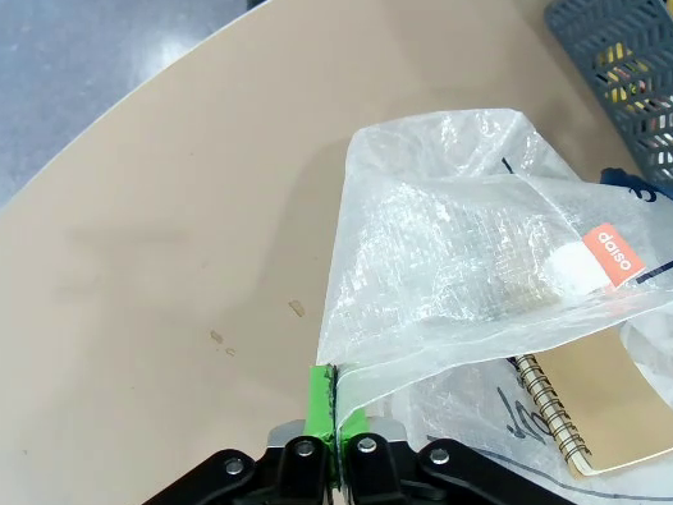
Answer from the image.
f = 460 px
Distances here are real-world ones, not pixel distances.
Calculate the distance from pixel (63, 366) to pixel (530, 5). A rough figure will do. 19 in or so.
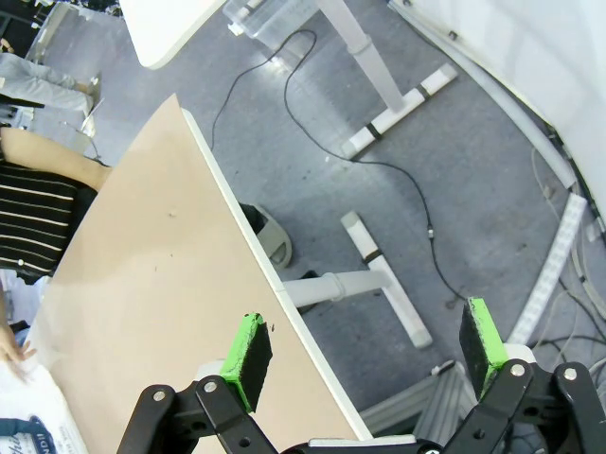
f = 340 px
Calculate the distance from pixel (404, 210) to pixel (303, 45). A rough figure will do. 33 in or so.
